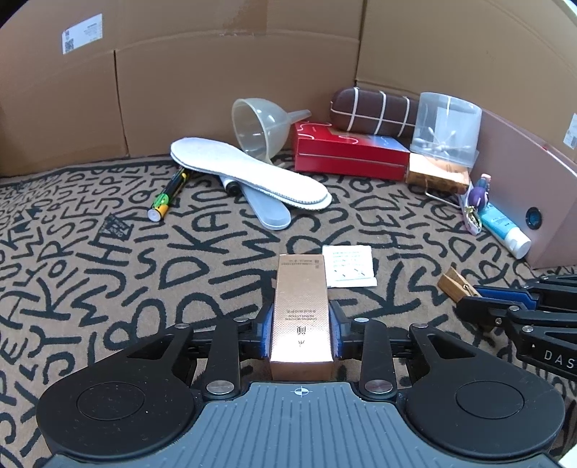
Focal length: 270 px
Taking depth into account, pixel x=169, y=381 and pixel x=177, y=253 are 16.6 cm apart.
In the real scene, pixel x=192, y=206 and pixel x=449, y=277 are separated by 24.9 cm, point to point.
The actual distance between pixel x=148, y=256 and pixel x=325, y=205 is close to 17.4 cm.
Measured from the camera, pixel x=325, y=205 is 26.7 cm away.
